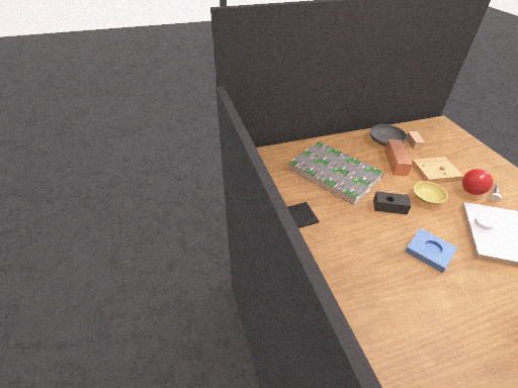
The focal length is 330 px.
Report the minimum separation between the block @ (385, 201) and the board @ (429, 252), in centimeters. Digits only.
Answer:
6
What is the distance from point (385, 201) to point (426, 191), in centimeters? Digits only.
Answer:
15
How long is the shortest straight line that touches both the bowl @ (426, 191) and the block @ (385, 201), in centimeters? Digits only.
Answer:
3
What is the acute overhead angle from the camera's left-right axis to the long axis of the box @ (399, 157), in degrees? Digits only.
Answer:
87
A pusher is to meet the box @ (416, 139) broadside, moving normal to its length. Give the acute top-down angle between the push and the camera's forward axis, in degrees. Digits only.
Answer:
87
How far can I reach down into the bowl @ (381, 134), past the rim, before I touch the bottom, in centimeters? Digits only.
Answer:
2
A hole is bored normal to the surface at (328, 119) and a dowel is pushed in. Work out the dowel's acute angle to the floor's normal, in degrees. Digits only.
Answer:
90
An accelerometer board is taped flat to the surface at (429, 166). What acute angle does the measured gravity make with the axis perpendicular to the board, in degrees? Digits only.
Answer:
0
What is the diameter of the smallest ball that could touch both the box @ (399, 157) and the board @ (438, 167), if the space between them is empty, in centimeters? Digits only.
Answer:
2
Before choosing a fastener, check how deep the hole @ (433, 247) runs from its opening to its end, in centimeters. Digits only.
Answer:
1
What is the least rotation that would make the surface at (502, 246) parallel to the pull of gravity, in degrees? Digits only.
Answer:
90
